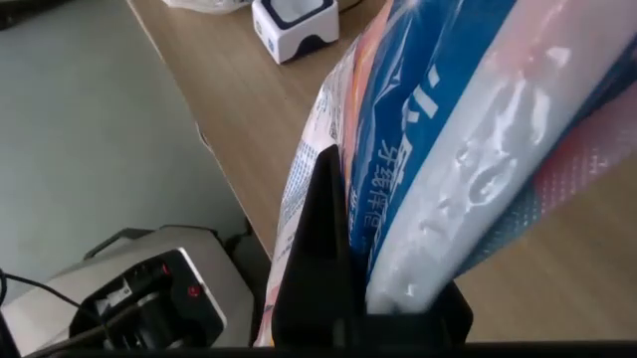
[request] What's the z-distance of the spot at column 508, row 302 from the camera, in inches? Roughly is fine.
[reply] Its depth is about 14 inches.
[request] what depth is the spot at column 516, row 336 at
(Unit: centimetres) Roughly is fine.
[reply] Roughly 33 centimetres.
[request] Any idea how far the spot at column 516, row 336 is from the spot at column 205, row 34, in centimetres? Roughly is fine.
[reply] Approximately 62 centimetres.
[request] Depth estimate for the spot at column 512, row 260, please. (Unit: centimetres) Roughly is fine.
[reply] The spot at column 512, row 260 sits about 37 centimetres away.
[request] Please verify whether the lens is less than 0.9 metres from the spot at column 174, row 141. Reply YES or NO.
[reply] NO
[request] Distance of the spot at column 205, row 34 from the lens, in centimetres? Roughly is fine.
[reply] That's 56 centimetres.
